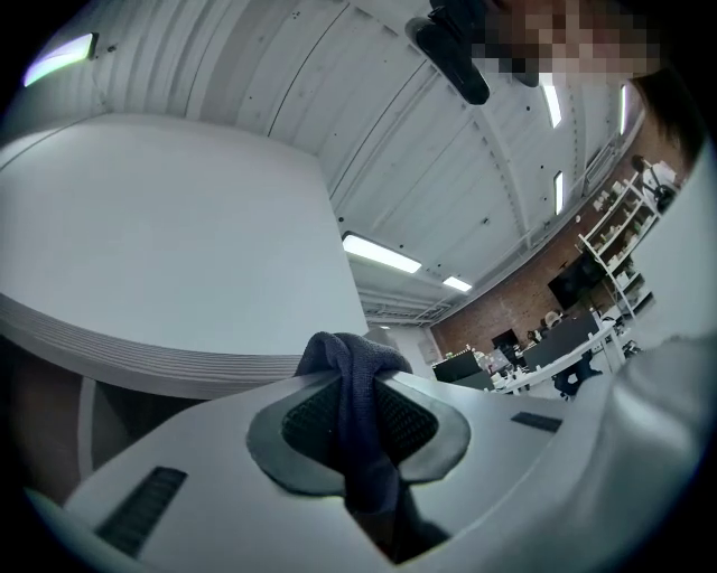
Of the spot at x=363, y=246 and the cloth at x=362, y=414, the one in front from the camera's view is the cloth at x=362, y=414.
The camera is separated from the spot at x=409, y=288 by 11 feet.
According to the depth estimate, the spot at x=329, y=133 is 4 feet from the camera.
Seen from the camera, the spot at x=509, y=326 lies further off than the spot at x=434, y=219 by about 4 feet.
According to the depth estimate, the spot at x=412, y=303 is 13 feet from the camera.
